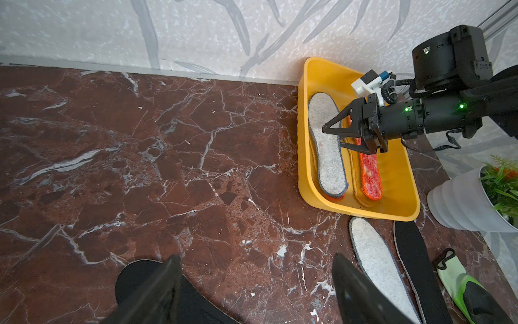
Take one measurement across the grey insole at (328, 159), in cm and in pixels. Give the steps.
Physical span ≈ 25.6 cm
Edge pixels: (320, 92), (334, 198)
Span in pixels = √((334 − 320)² + (198 − 92)²) = 107 px
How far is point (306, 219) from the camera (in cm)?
35.6
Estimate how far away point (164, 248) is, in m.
0.28
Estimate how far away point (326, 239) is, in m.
0.35
